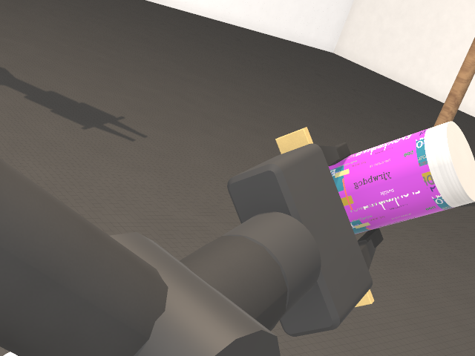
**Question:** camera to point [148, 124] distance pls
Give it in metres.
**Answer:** 1.24

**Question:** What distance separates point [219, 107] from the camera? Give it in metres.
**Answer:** 1.60

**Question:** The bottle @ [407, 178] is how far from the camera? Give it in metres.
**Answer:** 0.43

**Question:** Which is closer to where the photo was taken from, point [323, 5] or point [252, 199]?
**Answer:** point [252, 199]

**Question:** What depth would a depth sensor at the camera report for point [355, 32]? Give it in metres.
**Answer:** 4.24

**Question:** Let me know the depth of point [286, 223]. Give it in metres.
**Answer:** 0.35

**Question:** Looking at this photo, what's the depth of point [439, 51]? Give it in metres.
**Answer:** 3.80

